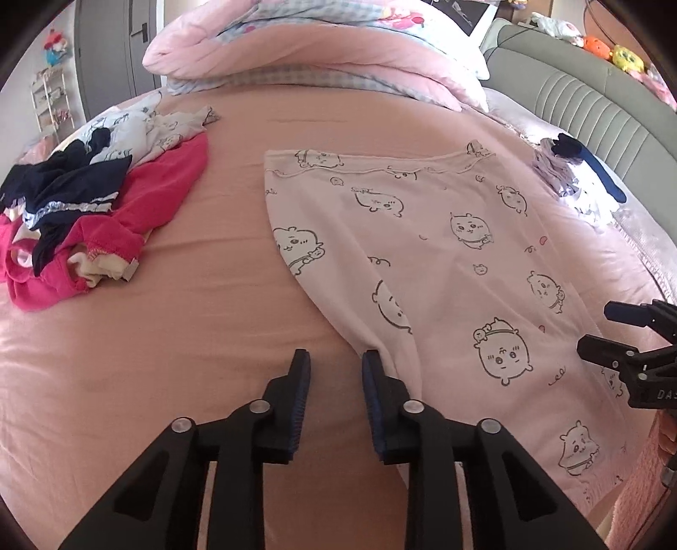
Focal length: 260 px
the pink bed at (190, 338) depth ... 12 centimeters.
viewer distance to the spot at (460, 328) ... 13 centimeters.
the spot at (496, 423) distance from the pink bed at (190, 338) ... 14 centimeters.
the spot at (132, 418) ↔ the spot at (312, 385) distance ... 10 centimeters.
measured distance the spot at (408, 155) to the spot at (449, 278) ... 20 centimeters.
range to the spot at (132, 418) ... 9 centimeters.
